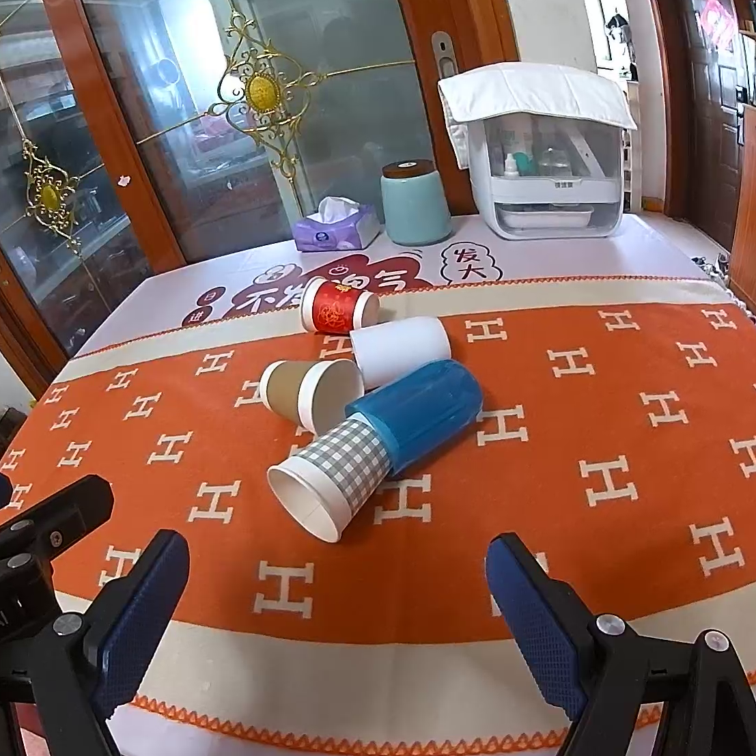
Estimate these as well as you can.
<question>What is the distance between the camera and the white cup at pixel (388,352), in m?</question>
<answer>0.393 meters</answer>
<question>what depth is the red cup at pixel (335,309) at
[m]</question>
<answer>0.474 meters</answer>
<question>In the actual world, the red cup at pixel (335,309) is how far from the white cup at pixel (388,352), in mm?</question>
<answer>116 millimeters</answer>
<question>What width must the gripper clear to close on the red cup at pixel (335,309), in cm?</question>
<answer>6.0 centimeters</answer>
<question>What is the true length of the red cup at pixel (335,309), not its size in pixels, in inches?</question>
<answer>3.6 inches</answer>
